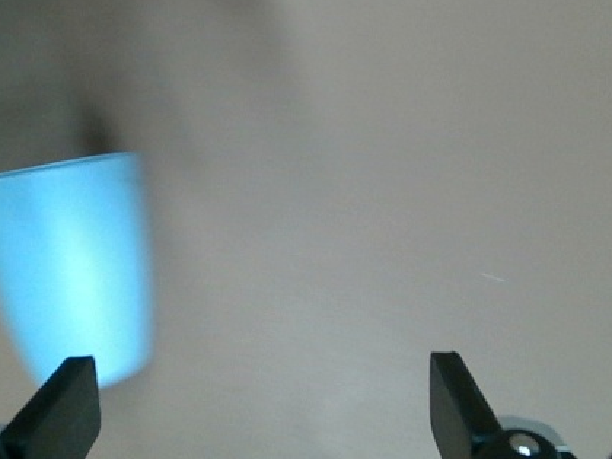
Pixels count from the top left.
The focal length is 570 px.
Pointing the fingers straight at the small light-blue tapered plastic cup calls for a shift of 10 cm left and 1 cm up.
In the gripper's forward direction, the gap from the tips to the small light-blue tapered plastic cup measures 11 cm.
